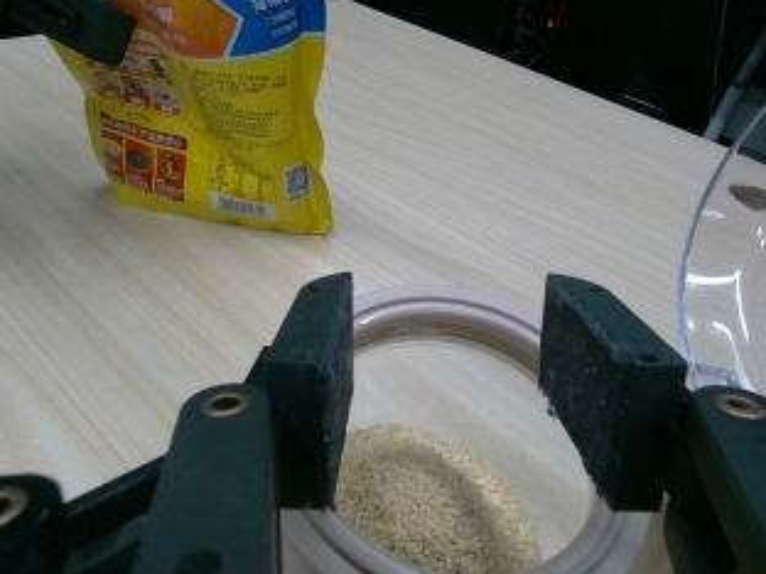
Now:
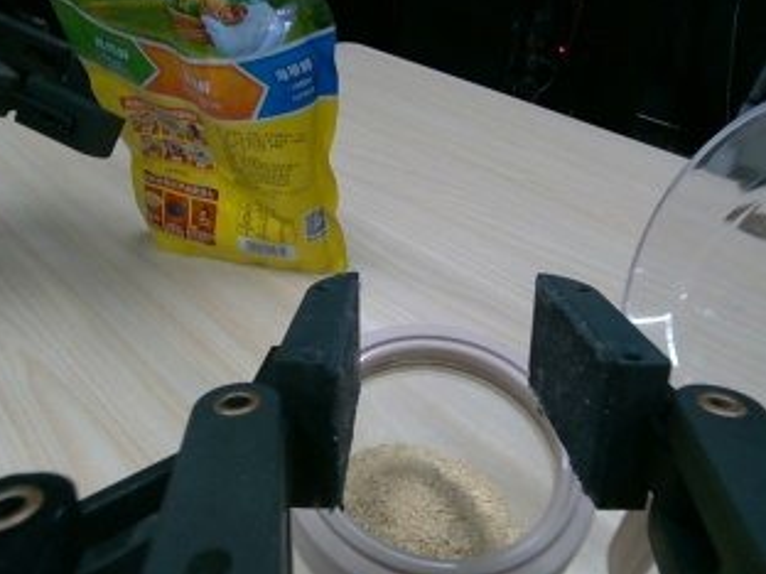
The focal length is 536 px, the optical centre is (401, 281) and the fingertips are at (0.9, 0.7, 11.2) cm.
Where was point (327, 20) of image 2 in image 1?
out of view
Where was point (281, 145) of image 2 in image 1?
[258, 90]
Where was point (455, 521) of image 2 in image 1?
[462, 516]
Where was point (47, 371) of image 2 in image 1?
out of view
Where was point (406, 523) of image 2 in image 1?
[406, 519]
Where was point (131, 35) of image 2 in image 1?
out of view
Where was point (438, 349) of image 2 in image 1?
[440, 313]
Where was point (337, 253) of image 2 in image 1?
[322, 214]
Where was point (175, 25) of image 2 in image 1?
out of view
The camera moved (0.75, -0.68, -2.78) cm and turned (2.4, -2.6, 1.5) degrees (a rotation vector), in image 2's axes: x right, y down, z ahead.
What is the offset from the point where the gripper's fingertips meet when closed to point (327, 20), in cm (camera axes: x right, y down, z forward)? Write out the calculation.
In image 1: out of view, so can't triangulate
Depth ≈ 23.8 cm
Right of the camera = (x − centre x) × depth ÷ focal length = (327 − 401) × 23.8 ÷ 536 = -3.3 cm
Down from the camera = (y − centre y) × depth ÷ focal length = (20 − 281) × 23.8 ÷ 536 = -11.6 cm
Offset = (right, down, depth) − fingertips = (-3.3, -11.6, 23.8) − (0.9, 0.7, 11.2) = (-4.2, -12.3, 12.6) cm
Between the fingers? no
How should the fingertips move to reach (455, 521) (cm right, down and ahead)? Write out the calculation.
In image 1: (462, 516)
Lens distortion: small
Corrected for the turn = (462, 516) rotated by (-2.4, 2.6, -1.5) degrees = (495, 543)
Shift in x = 495 − 455 = 40 px
Pixels from centre = 495 − 401 = 94 px
Depth = (focal length × move right − pixels from centre × move ahead) ÷ shift = (536 × 0.75 − 94 × (-2.78)) ÷ 40 = (402 − (-261.32)) ÷ 40 = 663.32 ÷ 40 = 16.6 cm
Right of the camera = (x − centre x) × depth ÷ focal length = (455 − 401) × 16.6 ÷ 536 = 1.7 cm
Down from the camera = (y − centre y) × depth ÷ focal length = (521 − 281) × 16.6 ÷ 536 = 7.4 cm
Offset = (right, down, depth) − fingertips = (1.7, 7.4, 16.6) − (0.9, 0.7, 11.2) = (0.8, 6.7, 5.4) cm
Between the fingers? no
